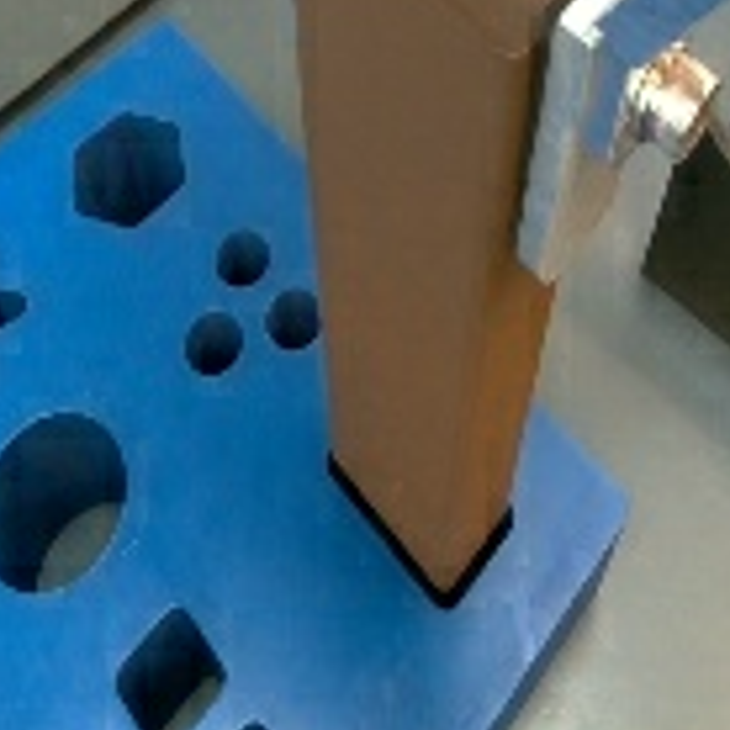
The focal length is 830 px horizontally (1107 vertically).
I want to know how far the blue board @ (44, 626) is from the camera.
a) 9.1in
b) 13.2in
a
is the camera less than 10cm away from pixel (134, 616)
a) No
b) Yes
a
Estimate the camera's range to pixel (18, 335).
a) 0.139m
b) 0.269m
b
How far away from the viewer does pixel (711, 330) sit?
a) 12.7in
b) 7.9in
a
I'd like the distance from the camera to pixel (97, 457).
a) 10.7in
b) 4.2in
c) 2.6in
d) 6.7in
a
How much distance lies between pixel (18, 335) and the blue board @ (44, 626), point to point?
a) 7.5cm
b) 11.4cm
a
